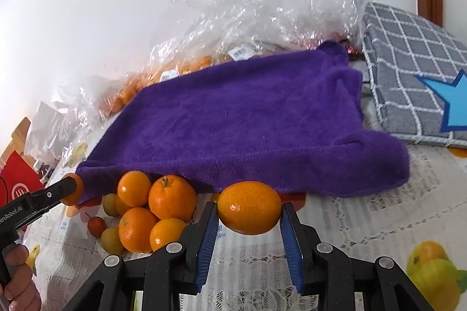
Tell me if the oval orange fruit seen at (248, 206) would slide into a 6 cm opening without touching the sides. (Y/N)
Y.
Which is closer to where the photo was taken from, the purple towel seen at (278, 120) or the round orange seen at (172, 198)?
The round orange is the nearer one.
